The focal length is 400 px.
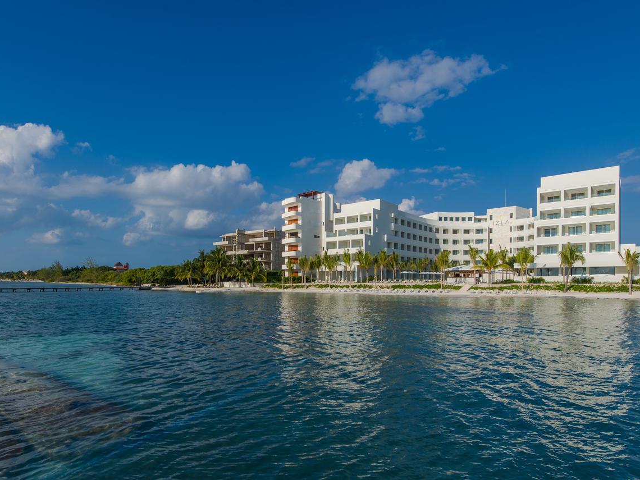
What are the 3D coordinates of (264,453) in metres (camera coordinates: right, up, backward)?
(-1.46, -5.59, -10.52)

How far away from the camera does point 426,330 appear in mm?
30794

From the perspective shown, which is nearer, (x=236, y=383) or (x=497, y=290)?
(x=236, y=383)

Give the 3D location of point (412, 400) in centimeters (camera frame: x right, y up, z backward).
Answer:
(337, -582, -1462)

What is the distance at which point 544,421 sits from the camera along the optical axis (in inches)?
495

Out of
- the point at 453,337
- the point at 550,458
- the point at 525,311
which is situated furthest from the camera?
the point at 525,311

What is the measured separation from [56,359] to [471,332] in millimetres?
26804

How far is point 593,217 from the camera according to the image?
258 ft

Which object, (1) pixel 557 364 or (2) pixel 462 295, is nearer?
(1) pixel 557 364

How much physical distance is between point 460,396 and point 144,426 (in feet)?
36.0

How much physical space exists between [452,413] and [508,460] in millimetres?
3217

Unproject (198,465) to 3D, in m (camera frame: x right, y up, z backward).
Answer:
(-2.97, -5.52, -9.84)

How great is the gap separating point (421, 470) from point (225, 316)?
3628 cm

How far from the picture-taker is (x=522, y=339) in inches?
1048

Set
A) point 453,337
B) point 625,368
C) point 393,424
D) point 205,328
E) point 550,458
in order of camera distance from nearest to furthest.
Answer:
point 550,458 < point 393,424 < point 625,368 < point 453,337 < point 205,328

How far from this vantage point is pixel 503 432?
11870 millimetres

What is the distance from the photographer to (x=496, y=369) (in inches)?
749

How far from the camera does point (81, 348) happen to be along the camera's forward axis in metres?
25.7

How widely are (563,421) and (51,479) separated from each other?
14152mm

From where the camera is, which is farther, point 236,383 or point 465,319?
point 465,319

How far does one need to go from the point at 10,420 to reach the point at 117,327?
24.5 meters

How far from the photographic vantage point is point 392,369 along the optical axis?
747 inches

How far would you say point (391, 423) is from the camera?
489 inches
